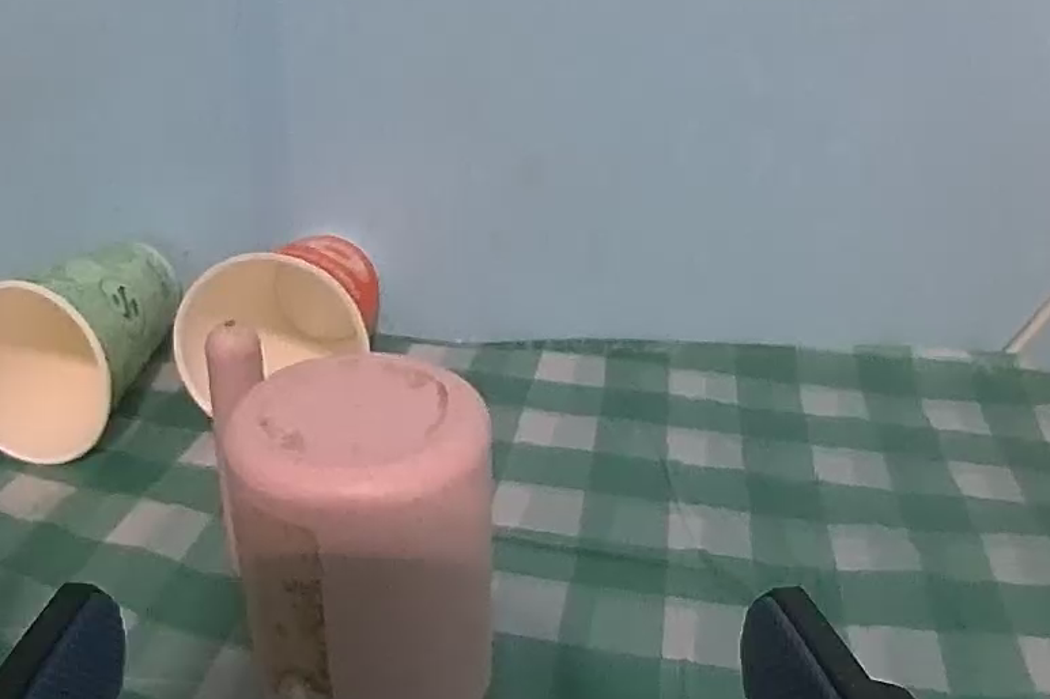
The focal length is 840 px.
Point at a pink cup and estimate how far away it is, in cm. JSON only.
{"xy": [357, 548], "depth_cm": 18.7}
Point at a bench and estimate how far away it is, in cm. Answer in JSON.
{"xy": [741, 525], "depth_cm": 30.7}
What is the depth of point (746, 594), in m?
0.274
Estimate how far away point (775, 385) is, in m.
0.402
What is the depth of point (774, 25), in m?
0.355
